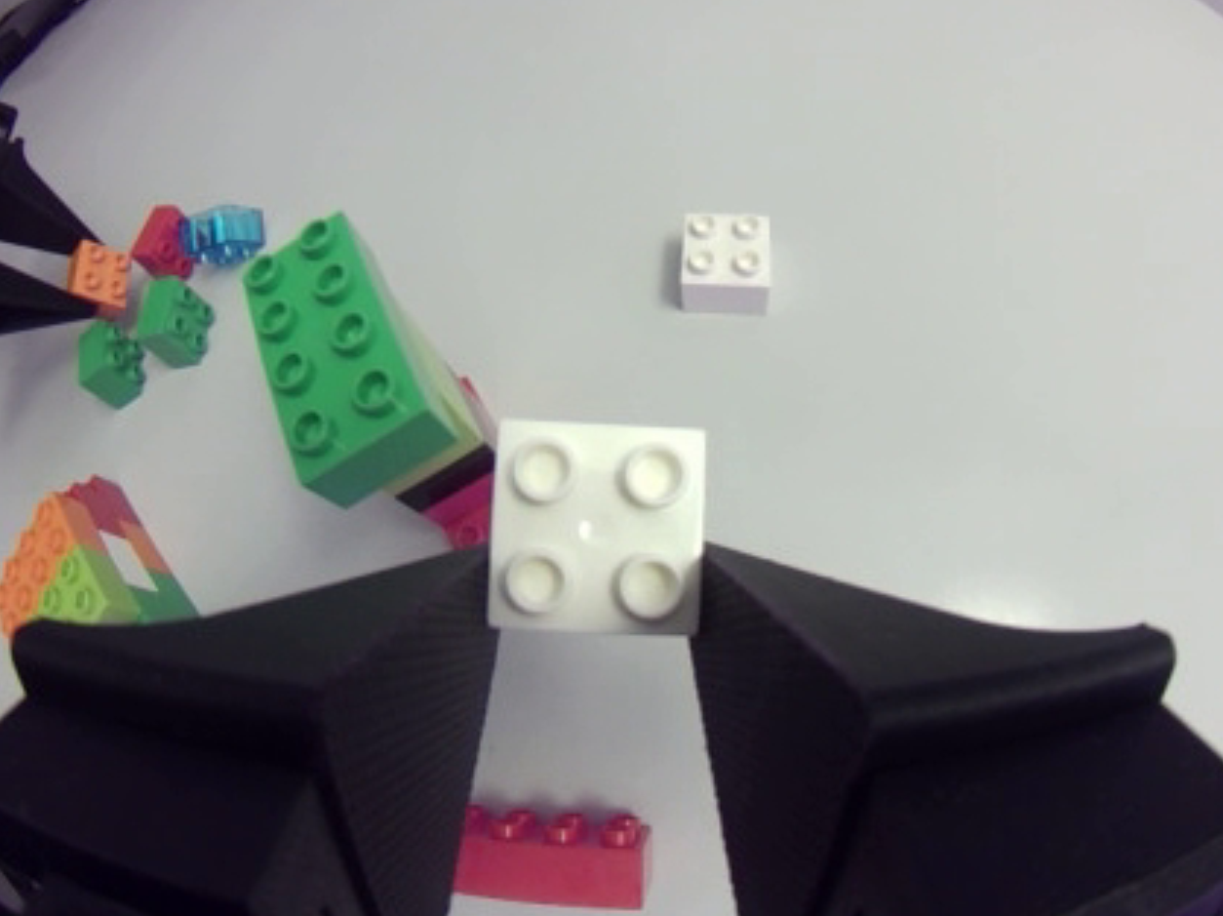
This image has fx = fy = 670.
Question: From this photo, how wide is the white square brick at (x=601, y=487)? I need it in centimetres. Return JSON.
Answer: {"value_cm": 3.1}

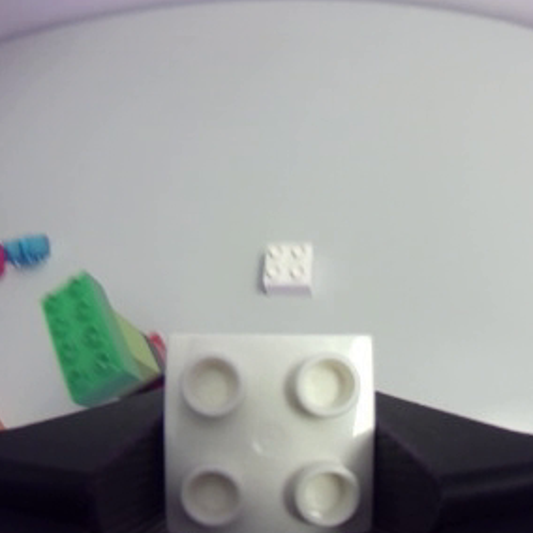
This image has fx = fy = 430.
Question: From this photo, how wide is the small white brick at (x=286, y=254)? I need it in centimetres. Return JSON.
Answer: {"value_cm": 3.2}

